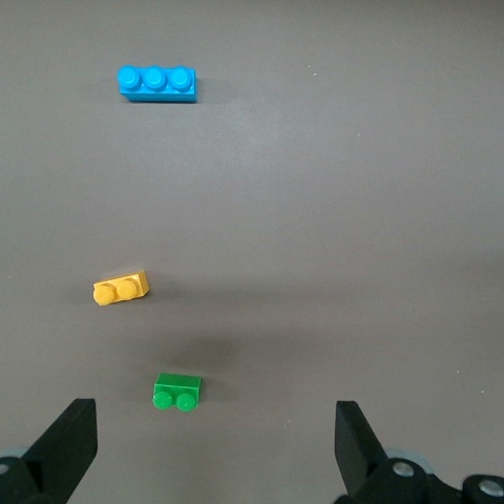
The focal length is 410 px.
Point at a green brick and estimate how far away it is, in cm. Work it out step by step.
Position in the image: (179, 391)
Endpoints: (153, 390), (198, 394)
Apparent span = √((198 - 153)² + (394 - 390)²) = 45 px
True span ≈ 6.2 cm
Depth = focal length · true span / apparent span = 410 · 6.2 / 45 = 56.5 cm
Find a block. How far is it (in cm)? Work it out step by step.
Position in the image: (152, 83)
Endpoints: (118, 83), (195, 84)
Apparent span = √((195 - 118)² + (84 - 83)²) = 77 px
True span ≈ 9.4 cm
Depth = focal length · true span / apparent span = 410 · 9.4 / 77 = 50.1 cm
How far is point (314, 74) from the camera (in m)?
0.547
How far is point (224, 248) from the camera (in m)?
0.579
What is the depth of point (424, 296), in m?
0.596
